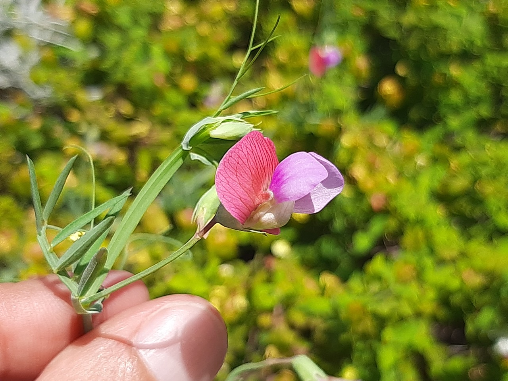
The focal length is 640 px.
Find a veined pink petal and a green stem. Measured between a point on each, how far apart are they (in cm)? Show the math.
Veined pink petal: pixel (246, 174), depth ≈ 11.0 cm
Green stem: pixel (142, 273), depth ≈ 10.9 cm
Difference in the image plane ≈ 2.4 cm
Depth difference = 11.0 - 10.9 = 0.1 cm
Distance = √(difference in the image plane² + depth difference²) = √(2.4² + 0.1²) = 2.4 cm
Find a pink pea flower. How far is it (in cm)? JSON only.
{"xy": [271, 185], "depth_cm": 11.6}
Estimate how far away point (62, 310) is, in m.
0.150
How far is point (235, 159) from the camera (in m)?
0.107
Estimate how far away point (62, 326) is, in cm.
14.9
